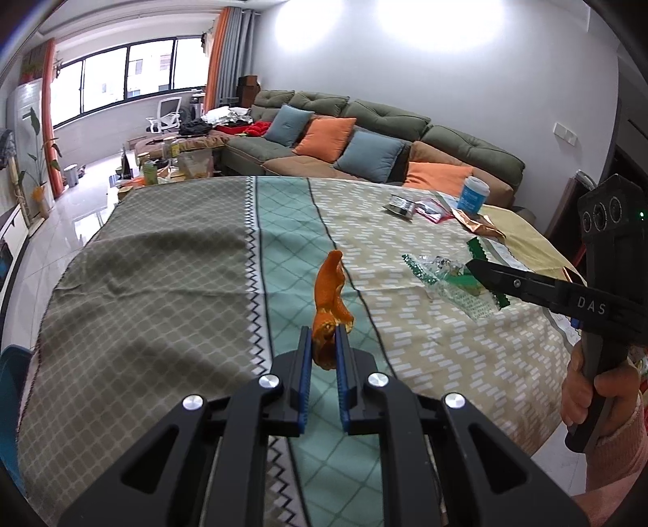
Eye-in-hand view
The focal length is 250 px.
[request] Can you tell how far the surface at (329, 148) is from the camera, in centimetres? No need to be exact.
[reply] It's 161 cm away.
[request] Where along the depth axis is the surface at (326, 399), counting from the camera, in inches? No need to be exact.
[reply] The surface at (326, 399) sits about 6 in away.
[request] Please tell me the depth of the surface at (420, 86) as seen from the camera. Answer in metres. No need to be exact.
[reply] About 1.35 m.
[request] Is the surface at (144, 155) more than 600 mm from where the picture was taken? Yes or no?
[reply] yes
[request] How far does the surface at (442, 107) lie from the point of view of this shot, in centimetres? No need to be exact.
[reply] That's 132 cm.
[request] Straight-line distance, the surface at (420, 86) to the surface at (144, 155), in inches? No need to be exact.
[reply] Roughly 79 in in a straight line.
